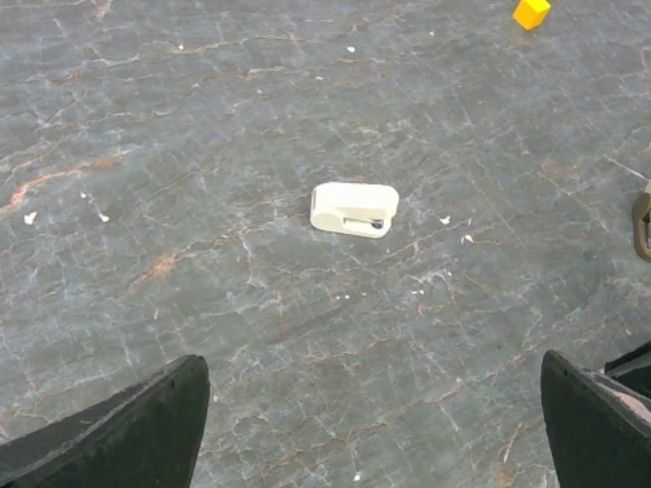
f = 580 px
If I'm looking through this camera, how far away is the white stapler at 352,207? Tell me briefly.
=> About 0.439 m from the camera.
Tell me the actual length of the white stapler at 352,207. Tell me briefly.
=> Roughly 0.065 m.
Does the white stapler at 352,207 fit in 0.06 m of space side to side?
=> Yep
